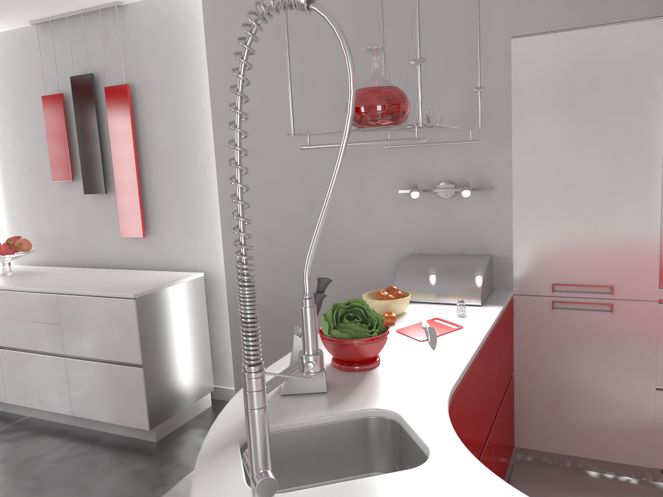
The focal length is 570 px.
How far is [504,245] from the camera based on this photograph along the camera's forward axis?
2.70 metres

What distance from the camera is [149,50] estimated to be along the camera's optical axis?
365 cm

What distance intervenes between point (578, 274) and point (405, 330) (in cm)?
94

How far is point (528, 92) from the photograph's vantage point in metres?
2.55

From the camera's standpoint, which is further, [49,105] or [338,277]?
[49,105]

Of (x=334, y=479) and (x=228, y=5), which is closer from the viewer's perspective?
(x=334, y=479)

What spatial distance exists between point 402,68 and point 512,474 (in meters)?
2.02

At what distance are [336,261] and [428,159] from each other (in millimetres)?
733

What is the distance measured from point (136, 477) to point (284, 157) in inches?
72.0

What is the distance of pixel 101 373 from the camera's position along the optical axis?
332 cm

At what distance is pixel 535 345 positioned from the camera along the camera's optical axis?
2.71 meters

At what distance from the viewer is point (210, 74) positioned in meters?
3.24

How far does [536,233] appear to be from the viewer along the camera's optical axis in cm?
263

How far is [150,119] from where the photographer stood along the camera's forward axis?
3.73m

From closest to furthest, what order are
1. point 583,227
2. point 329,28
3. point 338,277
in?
point 583,227 < point 329,28 < point 338,277

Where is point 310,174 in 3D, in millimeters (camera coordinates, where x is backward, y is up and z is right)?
(-3072, 397, -113)

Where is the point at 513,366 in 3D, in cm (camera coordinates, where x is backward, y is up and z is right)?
(-275, -57, 87)

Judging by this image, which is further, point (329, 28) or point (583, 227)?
point (329, 28)

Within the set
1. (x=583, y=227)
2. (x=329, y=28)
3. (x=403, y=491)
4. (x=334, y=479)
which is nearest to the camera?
(x=403, y=491)

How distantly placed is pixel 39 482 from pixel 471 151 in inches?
107

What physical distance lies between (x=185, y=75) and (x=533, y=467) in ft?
9.71

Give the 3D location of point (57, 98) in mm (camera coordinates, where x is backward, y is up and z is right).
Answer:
(-3967, 1040, -1890)

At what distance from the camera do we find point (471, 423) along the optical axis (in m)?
1.87
